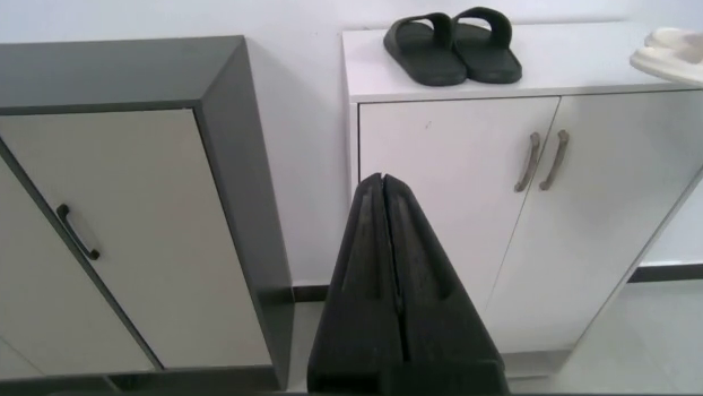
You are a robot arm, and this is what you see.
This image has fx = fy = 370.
(1) Point to a white two-door cabinet.
Solution: 445,198
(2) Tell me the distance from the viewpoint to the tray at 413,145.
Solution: I can't tell, because I don't see any tray.
(3) Camera-to-pixel 245,82 range?
Solution: Approximately 56.1 centimetres.
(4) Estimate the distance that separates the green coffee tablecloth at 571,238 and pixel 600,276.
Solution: I can't spot any green coffee tablecloth.
(5) So how far is pixel 196,149 from pixel 1,79?
Solution: 25.2 centimetres or so.
